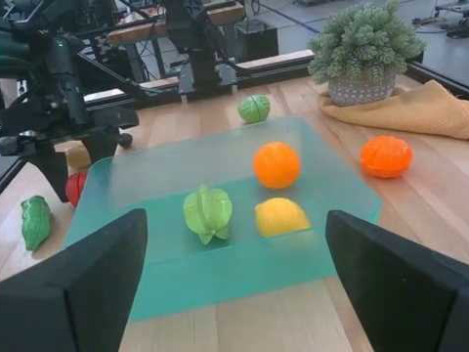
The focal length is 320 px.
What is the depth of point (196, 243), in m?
0.330
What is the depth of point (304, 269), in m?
0.252
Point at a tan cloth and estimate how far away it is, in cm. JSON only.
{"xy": [421, 110], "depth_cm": 41.4}
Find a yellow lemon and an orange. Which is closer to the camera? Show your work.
Yellow lemon: at (280, 215), depth ≈ 29.1 cm
Orange: at (276, 159), depth ≈ 35.0 cm
Depths: 29.1 < 35.0
Closer: yellow lemon
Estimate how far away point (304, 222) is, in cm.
29.1
